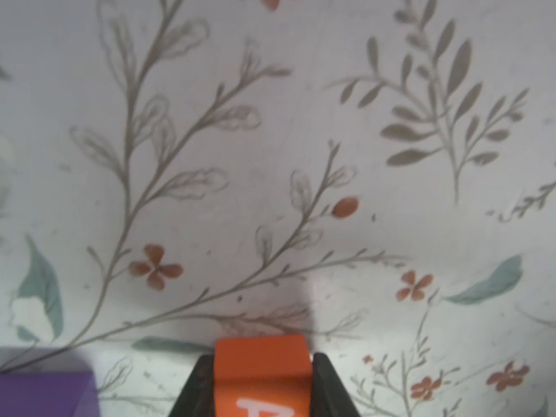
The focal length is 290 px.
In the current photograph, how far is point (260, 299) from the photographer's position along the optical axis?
0.311ft

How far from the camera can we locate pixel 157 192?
78 mm

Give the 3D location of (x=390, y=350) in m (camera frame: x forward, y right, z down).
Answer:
(0.111, 0.043, 0.051)

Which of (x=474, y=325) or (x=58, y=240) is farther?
(x=474, y=325)

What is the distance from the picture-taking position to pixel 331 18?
6.8cm

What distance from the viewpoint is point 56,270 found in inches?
3.24

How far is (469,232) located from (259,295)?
0.235 feet

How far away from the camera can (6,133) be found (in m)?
0.068

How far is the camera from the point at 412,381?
119mm

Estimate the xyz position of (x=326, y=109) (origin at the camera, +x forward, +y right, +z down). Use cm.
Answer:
(7.6, 1.2, -2.5)

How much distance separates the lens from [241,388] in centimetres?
8.3

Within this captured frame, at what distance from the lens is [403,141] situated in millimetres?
82

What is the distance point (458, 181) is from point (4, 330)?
147mm

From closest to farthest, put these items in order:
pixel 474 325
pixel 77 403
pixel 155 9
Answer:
1. pixel 155 9
2. pixel 77 403
3. pixel 474 325

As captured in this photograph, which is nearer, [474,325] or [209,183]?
[209,183]

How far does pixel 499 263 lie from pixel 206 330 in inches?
4.08

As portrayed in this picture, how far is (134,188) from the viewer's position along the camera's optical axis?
0.077 meters

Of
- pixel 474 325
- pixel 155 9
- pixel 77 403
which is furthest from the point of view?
pixel 474 325

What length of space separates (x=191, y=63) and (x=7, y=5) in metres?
0.039

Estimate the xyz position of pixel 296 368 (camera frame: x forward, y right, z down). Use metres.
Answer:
(0.086, 0.005, 0.045)

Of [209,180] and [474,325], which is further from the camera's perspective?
[474,325]

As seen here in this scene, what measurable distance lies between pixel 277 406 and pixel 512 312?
9.5cm

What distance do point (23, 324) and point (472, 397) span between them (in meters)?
0.175
